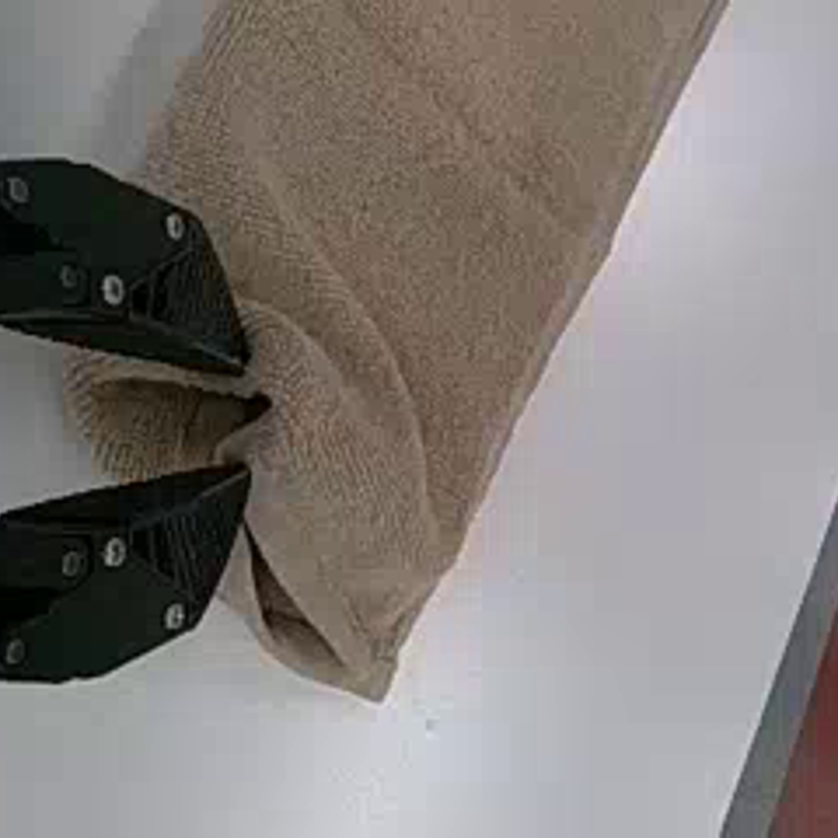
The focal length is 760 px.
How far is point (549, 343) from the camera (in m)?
0.31
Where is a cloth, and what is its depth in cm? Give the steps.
Pixel: (406, 141)
Opposite edges: (148, 164), (546, 352)
Span in pixels = √((546 - 148)² + (352 - 164)²) = 440 px
True span ≈ 15.5 cm
Depth = focal length × true span / span in pixels = 760 × 15.5 / 440 = 26.8 cm
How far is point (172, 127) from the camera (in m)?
0.22
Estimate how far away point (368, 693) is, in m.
0.26
